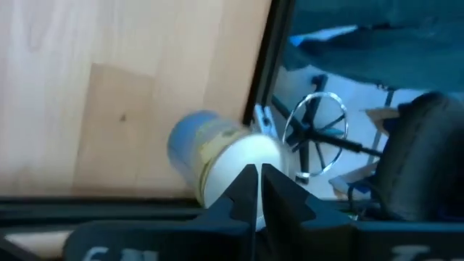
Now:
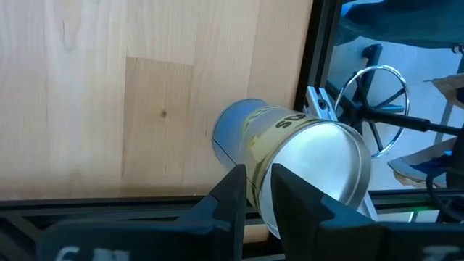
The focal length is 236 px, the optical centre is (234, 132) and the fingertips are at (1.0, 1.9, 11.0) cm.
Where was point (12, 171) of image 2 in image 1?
out of view
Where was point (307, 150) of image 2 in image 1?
[245, 157]
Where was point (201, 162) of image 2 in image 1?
[154, 166]
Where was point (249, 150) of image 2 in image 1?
[199, 154]
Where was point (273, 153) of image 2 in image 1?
[216, 157]
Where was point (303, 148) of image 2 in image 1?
[242, 155]
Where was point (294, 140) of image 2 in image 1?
[234, 147]
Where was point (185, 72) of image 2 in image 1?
[147, 82]
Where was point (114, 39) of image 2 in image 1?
[82, 45]
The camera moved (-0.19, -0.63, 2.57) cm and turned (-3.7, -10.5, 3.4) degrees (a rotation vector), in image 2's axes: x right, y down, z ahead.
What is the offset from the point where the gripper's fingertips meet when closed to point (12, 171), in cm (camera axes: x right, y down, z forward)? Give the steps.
Same point in image 1: out of view, so can't triangulate
Depth ≈ 15.9 cm
Right of the camera ≈ -15.2 cm
Down from the camera ≈ 2.6 cm
From the fingertips = (right, down, depth) − fingertips = (-15.2, 2.6, 15.9) − (1.0, 1.9, 11.0) = (-16.2, 0.7, 4.9) cm
Is that point where the fingertips would close? no
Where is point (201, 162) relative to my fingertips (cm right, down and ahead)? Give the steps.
Same point in image 1: (154, 166)
Lens distortion: small
With the camera's turn undone = (154, 166) rotated by (3.7, 10.5, -3.4) degrees = (202, 153)
Shift in y = 153 − 162 = -9 px, too small to triangulate
Depth ≈ 20.1 cm
Right of the camera = (x − centre x) × depth / focal length = (201 − 234) × 20.1 / 236 = -2.8 cm
Down from the camera = (y − centre y) × depth / focal length = (162 − 132) × 20.1 / 236 = 2.6 cm
From the fingertips = (right, down, depth) − fingertips = (-2.8, 2.6, 20.1) − (1.0, 1.9, 11.0) = (-3.8, 0.7, 9.1) cm
Is that point where the fingertips would close? no
